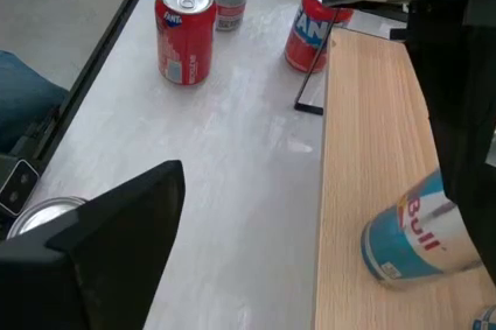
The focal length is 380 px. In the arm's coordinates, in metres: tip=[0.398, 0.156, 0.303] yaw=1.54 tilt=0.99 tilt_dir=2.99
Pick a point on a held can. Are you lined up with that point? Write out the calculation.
Held can: pixel (442, 219)
Spot straight below the gripper: (236, 322)
Gap right in the image ≈ 0.083 m
Gap up in the image ≈ 0.021 m
Image right, in the arm's axes = (cos(yaw), sin(yaw)) = (cos(1.54), sin(1.54)) = (0.031, 1.000)
Image up, in the arm's axes = (-sin(yaw), cos(yaw)) = (-1.000, 0.031)
Move = gap right * image right + gap up * image up = 0.083 * (0.031, 1.000) + 0.021 * (-1.000, 0.031) = (-0.018, 0.084) m
Goal = tip + move = (0.398, 0.156) + (-0.018, 0.084) = (0.380, 0.240) m
Distance to move = sqrt((-0.018)^2 + 0.084^2) = 0.086 m
Lined up (within 0.02 m)? 0.086 >= 0.02, so no
